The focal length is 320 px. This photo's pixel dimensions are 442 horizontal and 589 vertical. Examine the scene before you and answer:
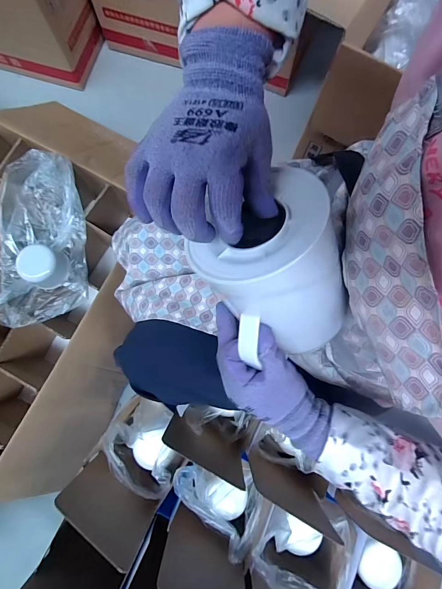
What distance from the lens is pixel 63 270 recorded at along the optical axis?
675 millimetres

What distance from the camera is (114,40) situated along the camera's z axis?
0.980 m

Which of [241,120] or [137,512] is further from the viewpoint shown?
[137,512]

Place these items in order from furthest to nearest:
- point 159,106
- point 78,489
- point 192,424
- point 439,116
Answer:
point 159,106, point 192,424, point 78,489, point 439,116

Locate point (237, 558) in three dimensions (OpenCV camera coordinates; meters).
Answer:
(0.027, 0.427, 0.533)

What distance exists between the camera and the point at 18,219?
68.1 centimetres

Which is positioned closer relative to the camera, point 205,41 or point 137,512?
point 205,41

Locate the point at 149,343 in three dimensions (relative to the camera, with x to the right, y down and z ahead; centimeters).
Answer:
(-8.7, 5.9, 39.2)

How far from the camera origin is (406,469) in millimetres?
287

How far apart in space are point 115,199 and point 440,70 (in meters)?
0.773

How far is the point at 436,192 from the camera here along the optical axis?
20.6 centimetres

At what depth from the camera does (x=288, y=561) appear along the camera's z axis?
0.543 metres

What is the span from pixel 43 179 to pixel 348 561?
89.4cm

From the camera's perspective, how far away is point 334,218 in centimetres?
37.9

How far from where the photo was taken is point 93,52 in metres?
0.978

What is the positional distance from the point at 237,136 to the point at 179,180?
0.049 metres

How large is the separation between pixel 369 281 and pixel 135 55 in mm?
1146

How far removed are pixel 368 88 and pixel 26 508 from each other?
3.730ft

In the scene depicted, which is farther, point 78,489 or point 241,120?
point 78,489

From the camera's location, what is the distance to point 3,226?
675 mm

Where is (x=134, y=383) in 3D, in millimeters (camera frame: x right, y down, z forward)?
(-113, 114, 419)

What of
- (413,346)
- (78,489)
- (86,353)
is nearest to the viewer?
(413,346)

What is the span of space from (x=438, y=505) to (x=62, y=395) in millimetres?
662
